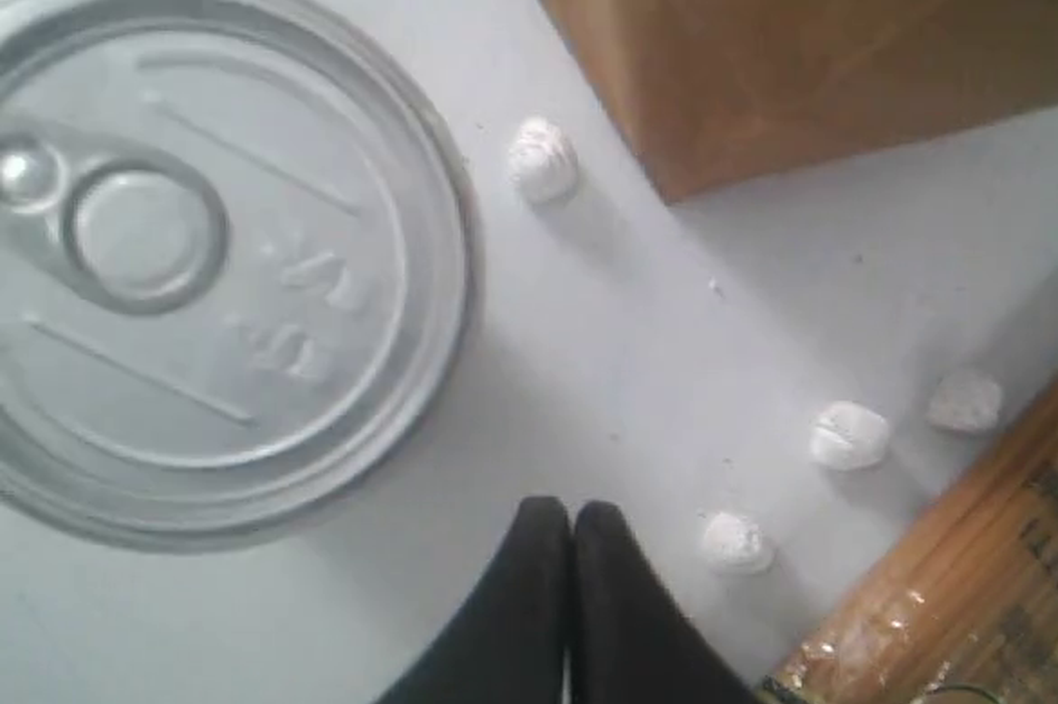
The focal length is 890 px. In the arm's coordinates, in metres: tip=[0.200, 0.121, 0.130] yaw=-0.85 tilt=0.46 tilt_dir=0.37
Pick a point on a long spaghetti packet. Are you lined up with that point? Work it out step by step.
Long spaghetti packet: pixel (995, 612)
Spot straight below the gripper: (497, 505)
Gap right in the picture ≈ 0.128 m
Gap up in the picture ≈ -0.025 m
Picture right, in the arm's axes = (cos(yaw), sin(yaw)) = (cos(-0.85), sin(-0.85)) = (0.660, -0.751)
Picture up, in the arm's axes = (-sin(yaw), cos(yaw)) = (0.751, 0.660)
Move = gap right × picture right + gap up × picture up = 0.128 × (0.660, -0.751) + (-0.025) × (0.751, 0.660) = (0.066, -0.113) m
New position = tip + move = (0.200, 0.121) + (0.066, -0.113) = (0.266, 0.008) m
Distance to move = √(0.066² + (-0.113)²) = 0.131 m
Lined up (within 0.02 m)? 0.131 ≥ 0.02, so no
